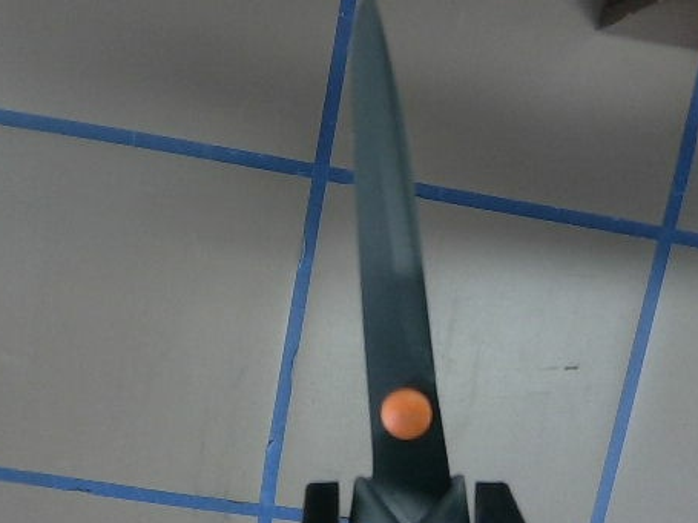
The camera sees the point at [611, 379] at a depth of 19.6 inches.
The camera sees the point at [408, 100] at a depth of 18.3 inches.
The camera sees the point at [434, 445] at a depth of 5.6 inches.
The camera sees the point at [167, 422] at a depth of 19.3 inches.
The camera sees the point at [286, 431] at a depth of 19.5 inches.
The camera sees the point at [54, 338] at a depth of 18.9 inches.
